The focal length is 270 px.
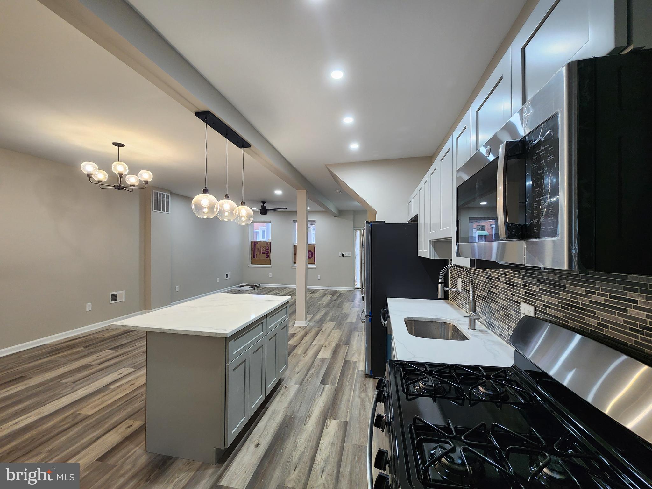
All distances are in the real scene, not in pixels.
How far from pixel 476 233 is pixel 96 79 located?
2.72 metres

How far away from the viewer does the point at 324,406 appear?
2359 mm

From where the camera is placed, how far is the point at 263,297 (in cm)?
282

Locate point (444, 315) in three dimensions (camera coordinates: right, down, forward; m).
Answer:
(0.94, 0.56, 2.12)

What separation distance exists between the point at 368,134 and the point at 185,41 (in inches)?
74.8

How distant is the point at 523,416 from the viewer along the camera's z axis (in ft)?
2.75

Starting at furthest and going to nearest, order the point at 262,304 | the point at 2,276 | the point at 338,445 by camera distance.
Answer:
the point at 2,276
the point at 262,304
the point at 338,445

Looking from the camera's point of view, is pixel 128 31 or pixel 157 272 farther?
pixel 157 272

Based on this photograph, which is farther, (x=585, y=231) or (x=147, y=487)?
(x=147, y=487)

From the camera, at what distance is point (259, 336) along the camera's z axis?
2.17m

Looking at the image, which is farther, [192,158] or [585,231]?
[192,158]

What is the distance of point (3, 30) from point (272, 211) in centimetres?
755

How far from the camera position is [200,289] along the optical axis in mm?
7102

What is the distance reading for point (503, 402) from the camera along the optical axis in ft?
2.99

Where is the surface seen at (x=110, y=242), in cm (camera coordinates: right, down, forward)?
(-380, -4, 470)

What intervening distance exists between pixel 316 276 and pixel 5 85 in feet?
24.3

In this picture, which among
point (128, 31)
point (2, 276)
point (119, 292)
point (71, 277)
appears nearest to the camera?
point (128, 31)

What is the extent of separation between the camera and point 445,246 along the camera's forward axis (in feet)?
7.23

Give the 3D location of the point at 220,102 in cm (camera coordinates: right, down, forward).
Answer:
(-87, -116, 219)

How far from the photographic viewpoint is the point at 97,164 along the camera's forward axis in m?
3.94

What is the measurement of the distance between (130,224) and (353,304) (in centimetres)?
500

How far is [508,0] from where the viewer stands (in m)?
1.34

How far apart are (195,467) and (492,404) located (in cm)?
184
